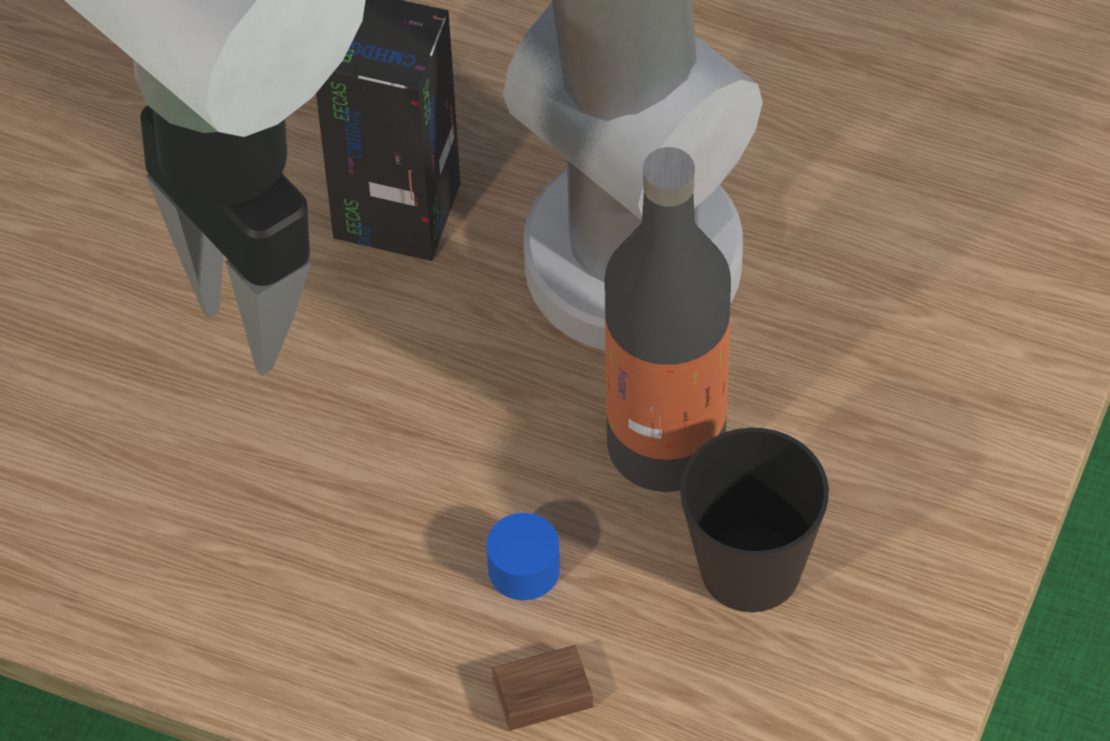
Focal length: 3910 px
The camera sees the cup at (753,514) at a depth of 2.45 meters.
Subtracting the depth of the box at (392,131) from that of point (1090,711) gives 0.68 meters.
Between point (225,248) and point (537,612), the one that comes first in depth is point (225,248).
